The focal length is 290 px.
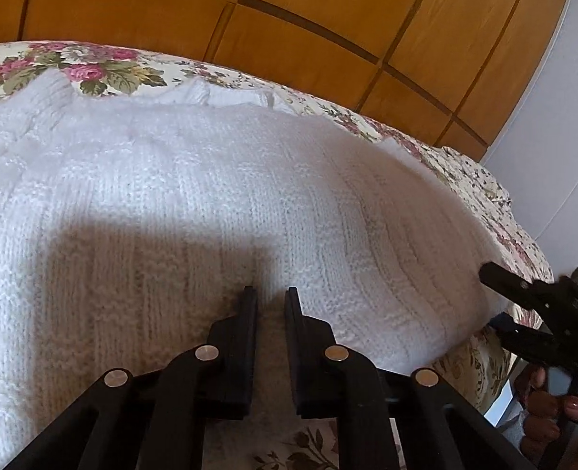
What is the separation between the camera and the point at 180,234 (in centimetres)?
10.6

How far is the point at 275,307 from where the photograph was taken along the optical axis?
11.2cm

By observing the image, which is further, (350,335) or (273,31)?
(273,31)

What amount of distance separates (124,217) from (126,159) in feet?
0.12

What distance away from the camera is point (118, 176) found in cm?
10.8

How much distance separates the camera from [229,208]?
12.1cm

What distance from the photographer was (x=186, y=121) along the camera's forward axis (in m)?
0.16

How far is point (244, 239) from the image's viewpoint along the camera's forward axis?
11.8cm

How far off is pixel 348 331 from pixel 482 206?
0.71 metres

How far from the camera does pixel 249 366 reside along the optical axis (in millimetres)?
73

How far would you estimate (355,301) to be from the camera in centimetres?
12.6

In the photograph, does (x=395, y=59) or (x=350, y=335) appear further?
(x=395, y=59)

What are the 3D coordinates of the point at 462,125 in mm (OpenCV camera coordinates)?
(636, -384, 872)

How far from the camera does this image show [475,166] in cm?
83.1

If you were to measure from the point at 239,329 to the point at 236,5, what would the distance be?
57.0cm

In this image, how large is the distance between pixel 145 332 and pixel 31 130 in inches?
5.06

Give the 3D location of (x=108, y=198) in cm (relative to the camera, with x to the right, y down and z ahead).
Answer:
(-7.0, -1.4, 9.9)

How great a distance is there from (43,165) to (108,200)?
0.04 meters

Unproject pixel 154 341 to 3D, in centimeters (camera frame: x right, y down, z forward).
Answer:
(-4.4, 3.6, 8.4)

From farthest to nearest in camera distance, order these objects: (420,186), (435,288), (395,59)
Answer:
(395,59)
(420,186)
(435,288)

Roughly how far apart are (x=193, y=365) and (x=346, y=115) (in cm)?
52.1

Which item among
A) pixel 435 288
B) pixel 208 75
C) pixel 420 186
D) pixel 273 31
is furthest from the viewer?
pixel 273 31

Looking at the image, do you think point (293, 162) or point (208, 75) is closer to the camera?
point (293, 162)
